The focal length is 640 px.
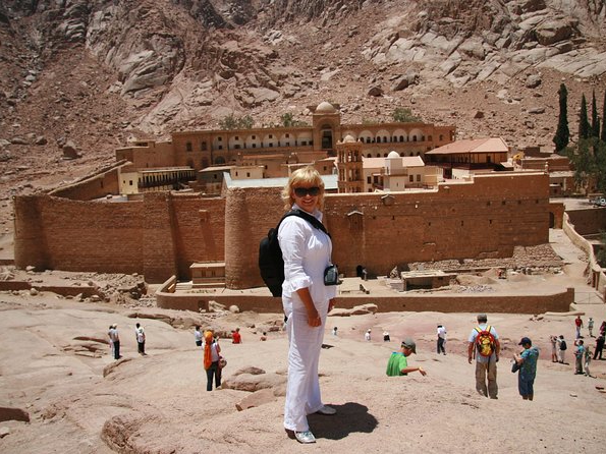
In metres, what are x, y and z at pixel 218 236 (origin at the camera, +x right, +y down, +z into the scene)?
(-3.33, 0.38, 25.30)

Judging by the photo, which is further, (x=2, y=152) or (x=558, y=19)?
(x=558, y=19)

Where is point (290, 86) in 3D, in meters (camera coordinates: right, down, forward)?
(-1.29, -14.87, 67.63)

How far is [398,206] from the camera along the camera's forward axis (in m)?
24.6

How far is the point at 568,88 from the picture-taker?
59842mm

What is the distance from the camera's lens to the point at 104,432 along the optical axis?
6583mm

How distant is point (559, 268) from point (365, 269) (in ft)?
24.1

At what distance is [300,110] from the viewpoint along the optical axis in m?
61.0

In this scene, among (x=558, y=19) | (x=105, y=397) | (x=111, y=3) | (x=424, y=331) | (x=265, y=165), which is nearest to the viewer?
(x=105, y=397)

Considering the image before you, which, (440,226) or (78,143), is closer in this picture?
(440,226)

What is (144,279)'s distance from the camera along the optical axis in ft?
81.4

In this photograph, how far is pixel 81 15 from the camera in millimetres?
78925

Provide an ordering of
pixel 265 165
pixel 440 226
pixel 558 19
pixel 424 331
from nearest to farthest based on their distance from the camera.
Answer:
pixel 424 331 < pixel 440 226 < pixel 265 165 < pixel 558 19

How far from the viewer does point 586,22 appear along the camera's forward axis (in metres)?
70.1

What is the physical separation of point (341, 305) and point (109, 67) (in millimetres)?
61897

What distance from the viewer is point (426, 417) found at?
227 inches

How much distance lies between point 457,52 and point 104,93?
3835 cm

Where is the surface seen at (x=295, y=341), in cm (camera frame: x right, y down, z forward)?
(-6, 98, 550)

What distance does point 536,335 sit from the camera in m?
16.8

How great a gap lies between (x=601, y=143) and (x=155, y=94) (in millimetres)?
47054

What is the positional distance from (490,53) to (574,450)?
221 ft

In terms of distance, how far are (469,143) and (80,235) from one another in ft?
72.6

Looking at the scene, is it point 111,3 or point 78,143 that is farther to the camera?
point 111,3
